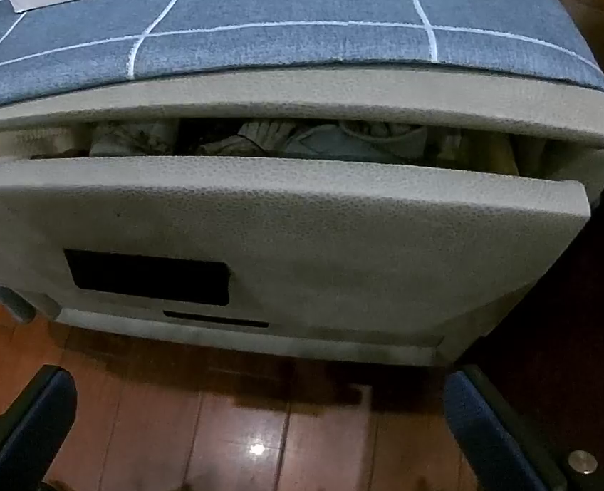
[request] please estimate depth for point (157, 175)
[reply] 174 mm
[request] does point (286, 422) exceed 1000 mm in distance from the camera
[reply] no
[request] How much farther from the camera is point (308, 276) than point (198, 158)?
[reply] 51 mm
